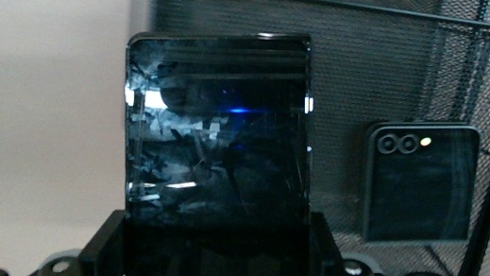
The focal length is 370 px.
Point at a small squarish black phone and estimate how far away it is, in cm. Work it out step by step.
Pixel: (423, 181)
Edges: (364, 183), (474, 183)
Size in the image = 474 - 364 = 110 px
True size ≈ 7.1 cm
Distance = focal length × true size / size in the image = 370 × 7.1 / 110 = 23.9 cm
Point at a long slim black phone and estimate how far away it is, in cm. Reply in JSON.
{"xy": [217, 130], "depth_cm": 13.9}
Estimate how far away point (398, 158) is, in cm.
22.6
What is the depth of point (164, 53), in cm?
13.8
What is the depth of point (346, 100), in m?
0.358
